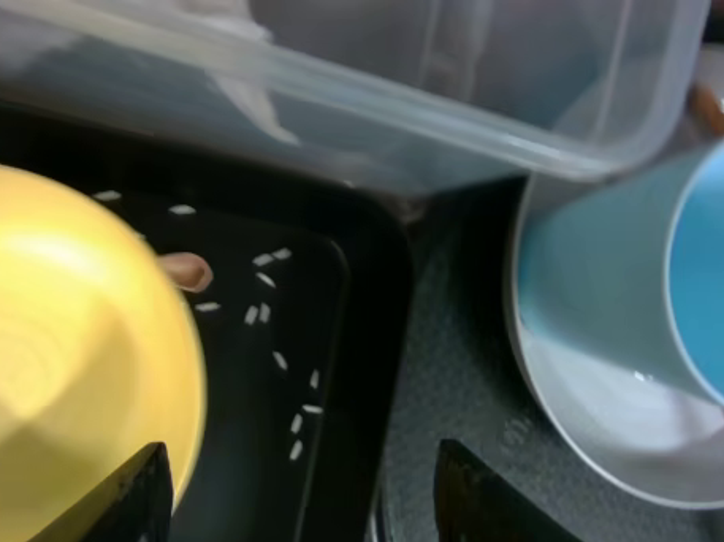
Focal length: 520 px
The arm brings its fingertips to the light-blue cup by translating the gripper 9.0cm to the right, 1.8cm up and 4.4cm forward.
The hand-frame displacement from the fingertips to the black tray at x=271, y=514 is 1.2cm to the left, 8.9cm down and 6.4cm forward.
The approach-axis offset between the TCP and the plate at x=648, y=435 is 10.1cm.
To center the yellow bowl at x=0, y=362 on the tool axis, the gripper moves 10.1cm to the left and 2.5cm down.
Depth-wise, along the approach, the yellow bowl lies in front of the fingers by 7.0cm.
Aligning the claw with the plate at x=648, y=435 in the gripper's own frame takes 15.0cm to the right and 8.4cm down.
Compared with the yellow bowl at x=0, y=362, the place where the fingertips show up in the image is lower.
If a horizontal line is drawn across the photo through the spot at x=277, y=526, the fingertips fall above it.
